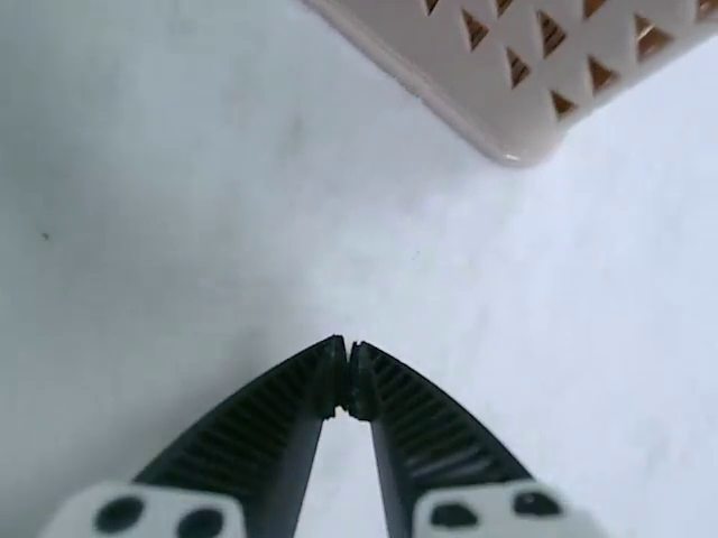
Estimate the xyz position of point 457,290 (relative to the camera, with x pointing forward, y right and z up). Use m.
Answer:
(0.163, 0.028, -0.007)

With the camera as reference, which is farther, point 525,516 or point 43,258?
point 43,258

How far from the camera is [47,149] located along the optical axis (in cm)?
14.0

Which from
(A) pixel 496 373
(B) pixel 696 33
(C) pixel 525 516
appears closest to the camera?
(C) pixel 525 516

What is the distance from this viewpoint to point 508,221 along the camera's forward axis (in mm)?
172

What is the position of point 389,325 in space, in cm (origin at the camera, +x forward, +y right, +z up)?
(15.7, 0.6, -1.8)

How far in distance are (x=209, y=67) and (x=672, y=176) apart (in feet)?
0.57

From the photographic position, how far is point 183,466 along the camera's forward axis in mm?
87

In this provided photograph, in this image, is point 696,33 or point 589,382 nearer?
point 696,33

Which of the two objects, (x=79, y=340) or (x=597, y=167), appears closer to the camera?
(x=79, y=340)

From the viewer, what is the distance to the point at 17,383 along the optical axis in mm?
130

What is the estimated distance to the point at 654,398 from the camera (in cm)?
17.7

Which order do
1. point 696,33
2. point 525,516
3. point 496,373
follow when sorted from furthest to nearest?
point 496,373 → point 696,33 → point 525,516

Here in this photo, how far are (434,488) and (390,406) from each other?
0.02 meters

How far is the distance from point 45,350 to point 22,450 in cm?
2.5

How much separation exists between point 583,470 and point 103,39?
19.9cm

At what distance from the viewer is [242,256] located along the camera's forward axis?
0.15m

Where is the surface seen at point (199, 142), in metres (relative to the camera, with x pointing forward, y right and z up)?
(0.152, -0.051, 0.038)

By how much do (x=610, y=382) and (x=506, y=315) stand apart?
0.04 metres

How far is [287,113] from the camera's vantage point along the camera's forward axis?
0.16 metres

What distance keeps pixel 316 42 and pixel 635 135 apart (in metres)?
0.12

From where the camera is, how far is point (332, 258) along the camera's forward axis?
0.513 feet

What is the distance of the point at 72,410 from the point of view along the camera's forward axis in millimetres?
132
